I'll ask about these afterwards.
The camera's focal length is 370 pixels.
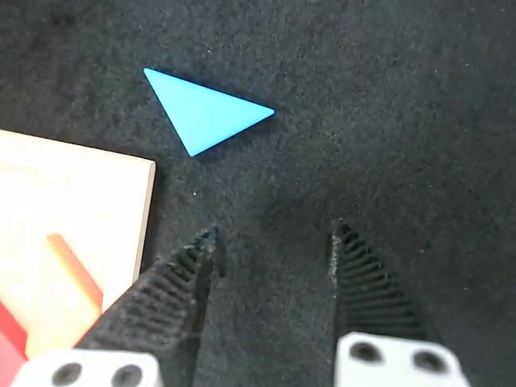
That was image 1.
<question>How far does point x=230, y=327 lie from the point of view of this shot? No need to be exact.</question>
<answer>151 millimeters</answer>
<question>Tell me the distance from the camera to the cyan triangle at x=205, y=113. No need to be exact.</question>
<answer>129 millimeters</answer>
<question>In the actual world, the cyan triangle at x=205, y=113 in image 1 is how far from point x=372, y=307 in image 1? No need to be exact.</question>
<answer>82 millimeters</answer>
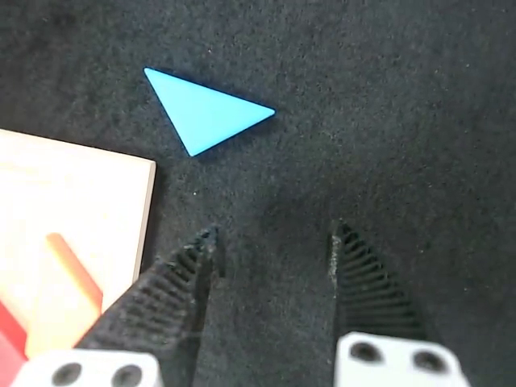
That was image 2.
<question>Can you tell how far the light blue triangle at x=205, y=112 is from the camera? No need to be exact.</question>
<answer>129 millimeters</answer>
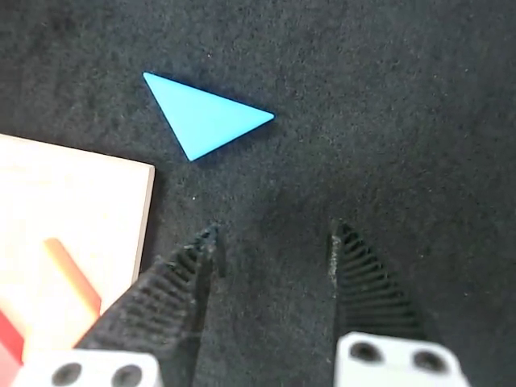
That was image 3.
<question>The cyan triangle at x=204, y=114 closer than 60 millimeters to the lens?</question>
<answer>no</answer>
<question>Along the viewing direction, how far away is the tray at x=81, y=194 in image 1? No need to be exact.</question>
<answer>139 millimeters</answer>
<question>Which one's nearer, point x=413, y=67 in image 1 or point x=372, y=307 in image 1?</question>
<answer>point x=372, y=307 in image 1</answer>
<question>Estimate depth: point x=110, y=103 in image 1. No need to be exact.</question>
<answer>137 millimeters</answer>
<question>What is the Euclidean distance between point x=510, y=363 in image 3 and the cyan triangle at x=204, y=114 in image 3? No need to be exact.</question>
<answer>163 millimeters</answer>
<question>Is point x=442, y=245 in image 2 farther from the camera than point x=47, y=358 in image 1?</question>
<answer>yes</answer>
